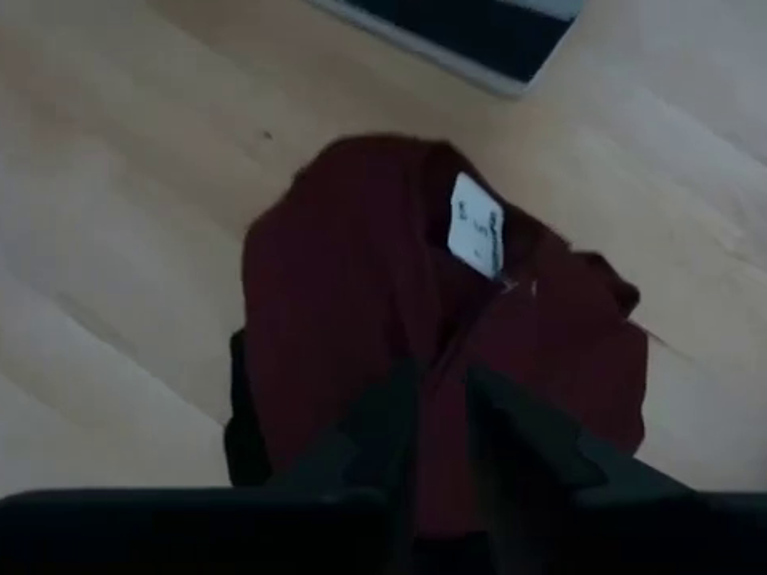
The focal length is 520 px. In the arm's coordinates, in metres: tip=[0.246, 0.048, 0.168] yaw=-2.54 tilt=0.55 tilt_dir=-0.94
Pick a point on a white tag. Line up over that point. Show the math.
White tag: pixel (475, 229)
Going straight down, the gripper lands at: (418, 388)
Offset right in the image: about 0.026 m
Offset up in the image: about 0.075 m
Image right, in the arm's axes = (cos(yaw), sin(yaw)) = (cos(-2.54), sin(-2.54)) = (-0.824, -0.566)
Image up, in the arm's axes = (-sin(yaw), cos(yaw)) = (0.566, -0.824)
Move = offset right * image right + offset up * image up = 0.026 * (-0.824, -0.566) + 0.075 * (0.566, -0.824) = (0.021, -0.077) m
Goal = tip + move = (0.246, 0.048) + (0.021, -0.077) = (0.267, -0.029) m
Length of the move = sqrt(0.021^2 + (-0.077)^2) = 0.080 m
Lined up to begin with (within 0.02 m)? 0.080 >= 0.02, so no
